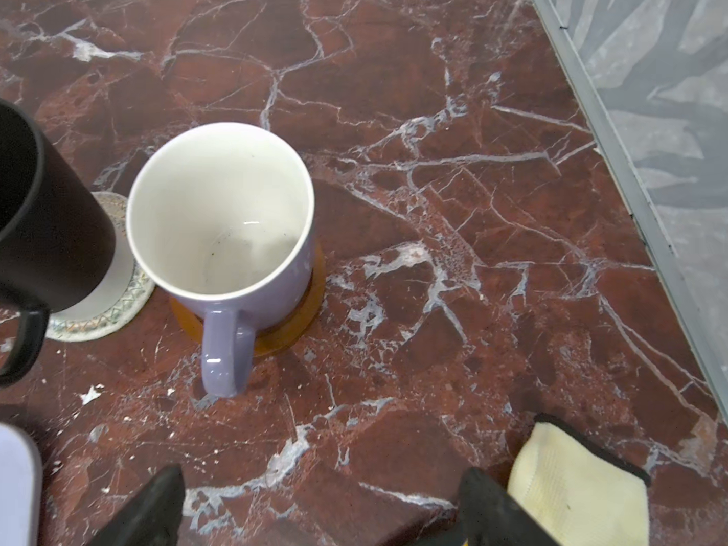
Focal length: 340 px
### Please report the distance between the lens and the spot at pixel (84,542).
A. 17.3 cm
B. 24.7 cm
A

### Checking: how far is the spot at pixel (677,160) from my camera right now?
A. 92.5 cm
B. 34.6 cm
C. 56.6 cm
B

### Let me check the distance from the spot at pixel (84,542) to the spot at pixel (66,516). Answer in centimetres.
1.8 cm

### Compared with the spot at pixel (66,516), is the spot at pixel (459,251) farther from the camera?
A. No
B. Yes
B

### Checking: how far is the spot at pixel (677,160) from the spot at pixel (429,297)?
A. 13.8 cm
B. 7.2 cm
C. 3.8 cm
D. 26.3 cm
D

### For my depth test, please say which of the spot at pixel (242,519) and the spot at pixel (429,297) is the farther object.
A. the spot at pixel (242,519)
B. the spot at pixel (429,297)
B

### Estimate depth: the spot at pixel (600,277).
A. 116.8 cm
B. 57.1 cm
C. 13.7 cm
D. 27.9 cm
D

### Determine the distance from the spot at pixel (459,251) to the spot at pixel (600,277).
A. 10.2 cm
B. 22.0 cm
A

